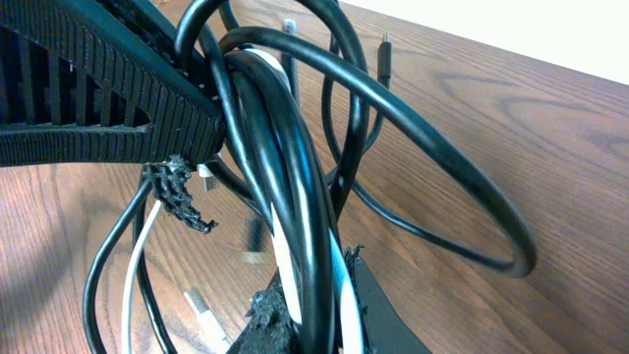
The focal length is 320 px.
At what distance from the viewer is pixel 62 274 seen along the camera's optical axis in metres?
0.372

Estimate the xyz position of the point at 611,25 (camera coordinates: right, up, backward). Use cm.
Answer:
(33.9, 16.9, -35.8)

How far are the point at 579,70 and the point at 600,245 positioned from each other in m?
0.252

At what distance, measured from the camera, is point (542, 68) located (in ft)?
1.388

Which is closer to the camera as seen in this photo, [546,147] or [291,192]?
[291,192]

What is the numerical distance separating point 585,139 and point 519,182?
0.318 ft

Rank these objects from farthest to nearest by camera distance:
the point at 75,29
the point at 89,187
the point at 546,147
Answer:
the point at 89,187 > the point at 546,147 > the point at 75,29

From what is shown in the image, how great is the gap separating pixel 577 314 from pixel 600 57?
0.316 meters

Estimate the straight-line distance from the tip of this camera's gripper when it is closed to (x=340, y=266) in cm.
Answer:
3.0

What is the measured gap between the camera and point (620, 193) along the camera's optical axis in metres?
0.306

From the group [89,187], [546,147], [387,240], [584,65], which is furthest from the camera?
[89,187]

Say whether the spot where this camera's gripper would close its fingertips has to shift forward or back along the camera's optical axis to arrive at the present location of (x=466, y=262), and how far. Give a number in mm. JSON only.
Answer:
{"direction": "forward", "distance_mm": 201}

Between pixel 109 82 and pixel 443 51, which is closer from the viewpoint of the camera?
pixel 109 82

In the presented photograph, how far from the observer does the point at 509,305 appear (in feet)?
0.878

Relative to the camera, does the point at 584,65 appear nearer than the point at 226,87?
No

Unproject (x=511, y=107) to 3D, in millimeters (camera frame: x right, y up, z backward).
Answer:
(249, 84, -393)

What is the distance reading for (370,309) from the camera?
65 millimetres

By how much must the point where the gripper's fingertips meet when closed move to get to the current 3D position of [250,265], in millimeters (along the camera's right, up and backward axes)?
(-64, -60, -239)

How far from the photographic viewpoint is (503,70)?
434mm

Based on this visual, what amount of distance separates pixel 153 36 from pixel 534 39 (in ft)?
1.663

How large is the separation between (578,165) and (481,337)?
214mm

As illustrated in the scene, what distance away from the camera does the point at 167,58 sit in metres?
0.077

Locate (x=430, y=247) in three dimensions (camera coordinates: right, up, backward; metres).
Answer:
(0.116, -0.070, -0.310)

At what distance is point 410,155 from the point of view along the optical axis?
37.8 centimetres

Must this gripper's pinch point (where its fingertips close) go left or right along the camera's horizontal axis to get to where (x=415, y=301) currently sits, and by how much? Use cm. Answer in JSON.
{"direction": "right", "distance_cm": 9.3}

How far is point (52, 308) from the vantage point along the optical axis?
1.145 ft

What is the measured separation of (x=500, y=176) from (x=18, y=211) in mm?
633
